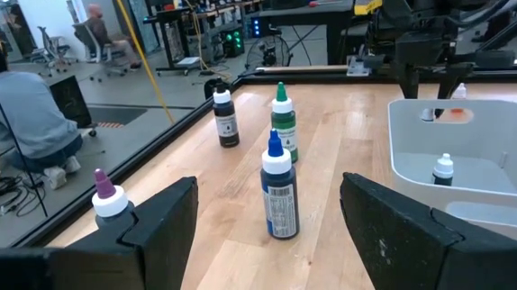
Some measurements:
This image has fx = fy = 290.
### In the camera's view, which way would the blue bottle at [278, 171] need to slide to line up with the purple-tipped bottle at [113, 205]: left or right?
left

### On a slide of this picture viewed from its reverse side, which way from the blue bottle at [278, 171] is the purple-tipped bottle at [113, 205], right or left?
right

